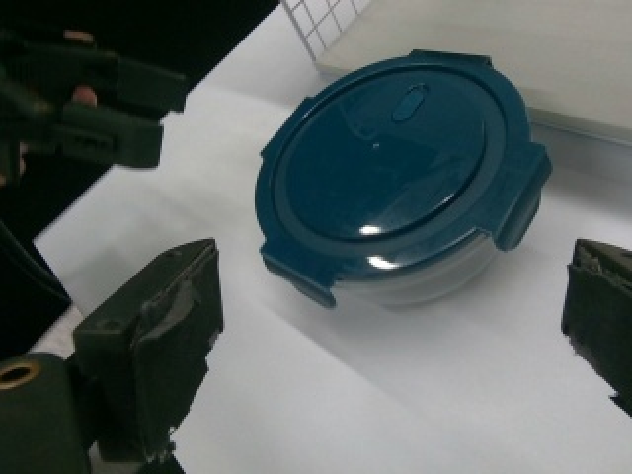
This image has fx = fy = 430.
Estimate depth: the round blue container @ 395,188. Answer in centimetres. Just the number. 19.9
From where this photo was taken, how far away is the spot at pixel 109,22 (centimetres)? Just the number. 98.3
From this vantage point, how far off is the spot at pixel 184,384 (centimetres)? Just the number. 8.0
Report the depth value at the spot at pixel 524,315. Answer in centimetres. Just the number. 20.9
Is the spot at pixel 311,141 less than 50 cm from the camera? yes
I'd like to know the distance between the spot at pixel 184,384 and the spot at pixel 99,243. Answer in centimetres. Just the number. 36.8
